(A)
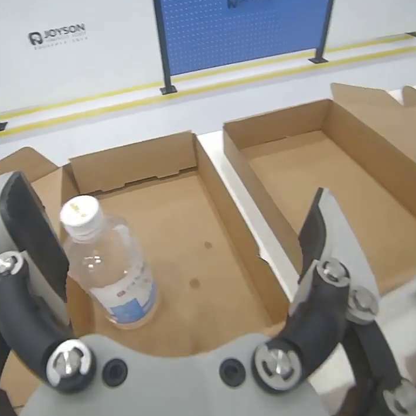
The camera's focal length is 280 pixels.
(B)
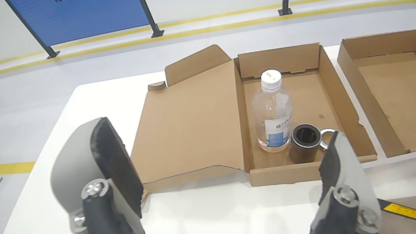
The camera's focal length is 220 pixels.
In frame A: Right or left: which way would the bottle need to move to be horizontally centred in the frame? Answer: right
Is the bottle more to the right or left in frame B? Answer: right
